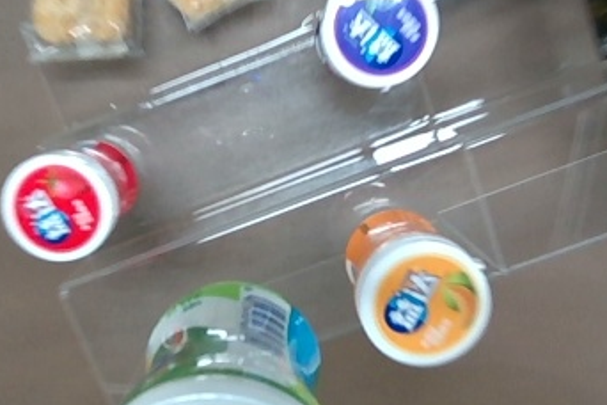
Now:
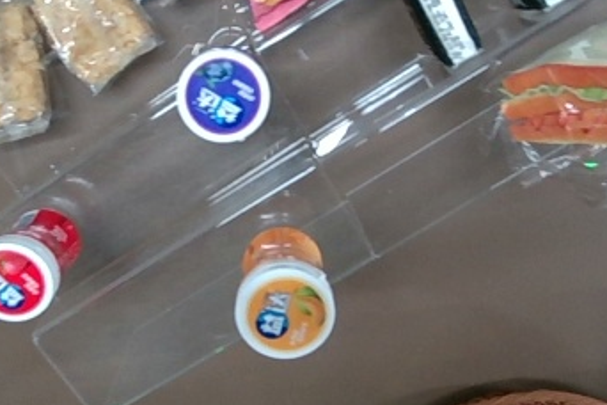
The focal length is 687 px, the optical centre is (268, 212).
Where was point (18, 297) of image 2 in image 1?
[62, 229]
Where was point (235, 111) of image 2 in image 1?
[391, 48]
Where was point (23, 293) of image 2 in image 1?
[70, 226]
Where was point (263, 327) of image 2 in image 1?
[393, 316]
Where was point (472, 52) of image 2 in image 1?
out of view
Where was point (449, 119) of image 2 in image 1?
[587, 143]
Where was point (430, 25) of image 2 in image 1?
out of view
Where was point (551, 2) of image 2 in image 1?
out of view
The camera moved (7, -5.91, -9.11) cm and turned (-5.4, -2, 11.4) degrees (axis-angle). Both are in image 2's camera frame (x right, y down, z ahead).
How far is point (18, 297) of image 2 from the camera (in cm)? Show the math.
Match in image 1: (62, 229)
Lens distortion: small
Corrected for the turn = (62, 229) rotated by (5.4, 2, -11.4) degrees = (89, 202)
Shift in y = 202 - 297 = -95 px
Pixels from centre = 202 - 212 = -10 px
Depth = (focal length * move down - pixels from centre * move ahead) / shift = (687 * (-5.91) - (-10) * (-9.11)) / (-95) = (-4060.17 - 91.1) / (-95) = -4151.27 / (-95) = 43.7 cm
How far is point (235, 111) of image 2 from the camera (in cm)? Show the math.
Match in image 1: (391, 48)
Lens distortion: small
Corrected for the turn = (391, 48) rotated by (5.4, 2, -11.4) degrees = (377, -48)
Shift in y = -48 - 111 = -159 px
Pixels from centre = -48 - 212 = -260 px
Depth = (focal length * move down - pixels from centre * move ahead) / shift = (687 * (-5.91) - (-260) * (-9.11)) / (-159) = (-4060.17 - 2368.6) / (-159) = -6428.77 / (-159) = 40.4 cm
